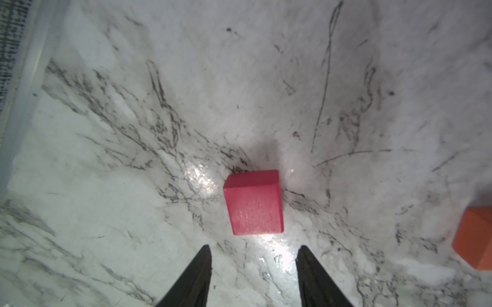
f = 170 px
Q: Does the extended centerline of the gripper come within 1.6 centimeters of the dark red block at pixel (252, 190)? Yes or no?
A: no
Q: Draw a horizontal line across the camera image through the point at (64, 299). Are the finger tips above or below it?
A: above
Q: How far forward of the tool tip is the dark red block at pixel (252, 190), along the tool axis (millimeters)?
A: approx. 12 millimeters
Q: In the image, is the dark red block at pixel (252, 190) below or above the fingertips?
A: above
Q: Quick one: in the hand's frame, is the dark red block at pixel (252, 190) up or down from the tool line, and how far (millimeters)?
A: 33 millimeters up
